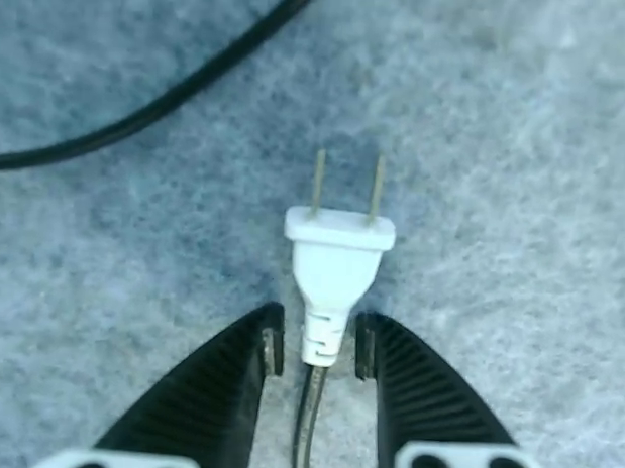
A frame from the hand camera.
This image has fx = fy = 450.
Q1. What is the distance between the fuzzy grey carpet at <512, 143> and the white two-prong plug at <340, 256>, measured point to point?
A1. 4.4cm

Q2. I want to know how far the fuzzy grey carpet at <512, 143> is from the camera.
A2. 9.6cm

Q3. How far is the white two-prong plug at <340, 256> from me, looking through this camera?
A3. 9.5cm

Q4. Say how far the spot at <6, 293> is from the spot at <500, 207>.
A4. 12.1cm

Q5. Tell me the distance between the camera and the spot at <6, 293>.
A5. 11.5cm

